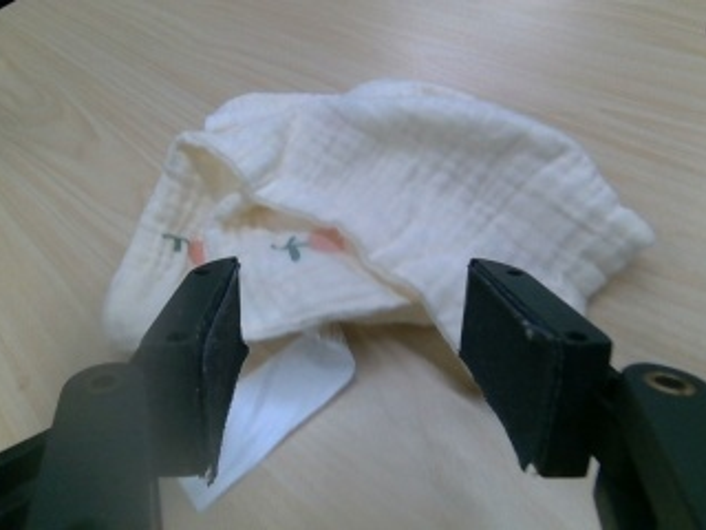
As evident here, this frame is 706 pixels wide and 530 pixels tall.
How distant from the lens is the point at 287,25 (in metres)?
0.33

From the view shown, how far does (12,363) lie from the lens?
19.7 centimetres

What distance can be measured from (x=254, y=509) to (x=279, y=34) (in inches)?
11.62

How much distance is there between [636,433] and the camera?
2.51 inches

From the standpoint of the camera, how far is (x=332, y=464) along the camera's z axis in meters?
0.16

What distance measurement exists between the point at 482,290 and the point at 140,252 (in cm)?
15.3

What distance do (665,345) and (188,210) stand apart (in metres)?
0.19

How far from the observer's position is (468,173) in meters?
0.19

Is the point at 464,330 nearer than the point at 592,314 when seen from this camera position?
Yes

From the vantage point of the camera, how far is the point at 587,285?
0.18 meters

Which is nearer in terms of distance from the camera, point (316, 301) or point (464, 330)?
point (464, 330)

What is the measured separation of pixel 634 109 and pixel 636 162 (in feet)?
0.12

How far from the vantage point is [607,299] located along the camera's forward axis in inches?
7.23

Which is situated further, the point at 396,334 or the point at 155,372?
the point at 396,334

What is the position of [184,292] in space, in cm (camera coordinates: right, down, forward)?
(-3.1, 0.5, 8.4)

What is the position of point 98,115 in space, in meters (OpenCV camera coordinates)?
(-0.167, -0.097, 0.298)

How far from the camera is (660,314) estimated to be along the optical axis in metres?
0.18

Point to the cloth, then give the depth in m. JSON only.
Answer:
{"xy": [396, 199], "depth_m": 0.191}
